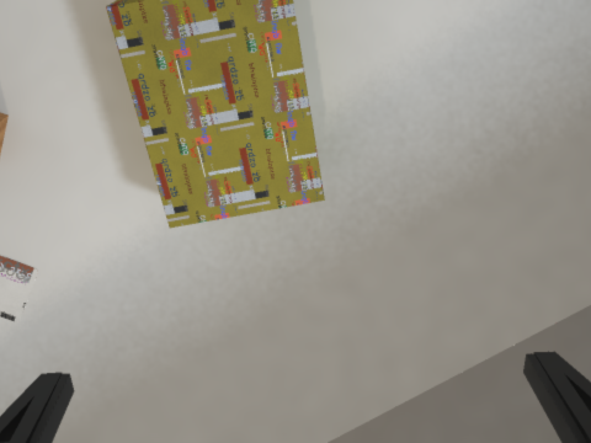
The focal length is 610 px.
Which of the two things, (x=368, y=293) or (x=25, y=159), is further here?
(x=368, y=293)

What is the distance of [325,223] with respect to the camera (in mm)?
463

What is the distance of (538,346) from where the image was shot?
0.65 meters

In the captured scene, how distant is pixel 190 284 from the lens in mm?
478

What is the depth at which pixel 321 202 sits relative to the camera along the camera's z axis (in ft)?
1.49

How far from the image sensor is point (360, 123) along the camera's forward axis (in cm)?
43.1

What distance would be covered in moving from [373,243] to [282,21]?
0.19m

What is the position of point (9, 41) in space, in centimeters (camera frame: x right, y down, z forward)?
(-18.5, -11.7, 39.0)

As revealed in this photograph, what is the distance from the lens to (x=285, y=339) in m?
0.51

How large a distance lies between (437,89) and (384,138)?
4.9cm

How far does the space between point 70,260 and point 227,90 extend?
19.4 cm

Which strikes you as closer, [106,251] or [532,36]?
[532,36]

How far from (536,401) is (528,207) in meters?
0.23

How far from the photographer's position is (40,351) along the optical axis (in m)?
0.50

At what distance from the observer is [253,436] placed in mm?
551

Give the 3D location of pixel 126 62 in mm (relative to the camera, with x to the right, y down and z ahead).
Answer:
(-100, -94, 356)

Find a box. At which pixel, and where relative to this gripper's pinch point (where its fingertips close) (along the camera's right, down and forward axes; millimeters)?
(219, 105), offset (-47, -101, 248)

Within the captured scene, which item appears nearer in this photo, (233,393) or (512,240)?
(512,240)
